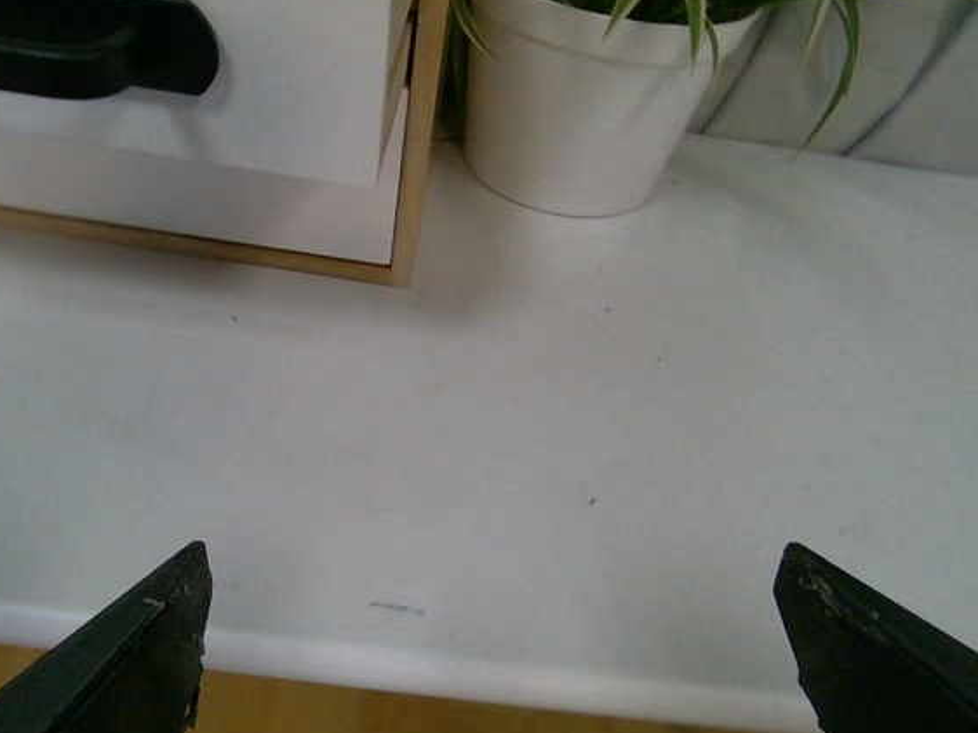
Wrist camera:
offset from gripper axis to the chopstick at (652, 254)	Not in frame
the drawer at (301, 84) L/R of the gripper	Left
